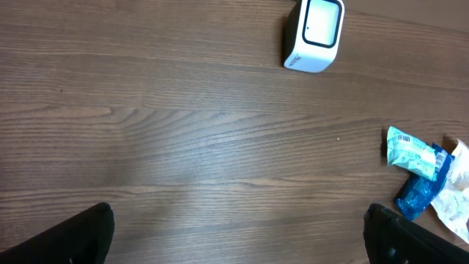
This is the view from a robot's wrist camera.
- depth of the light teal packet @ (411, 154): 49.2 cm
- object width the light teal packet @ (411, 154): 6.7 cm
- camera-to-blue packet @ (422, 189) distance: 49.9 cm
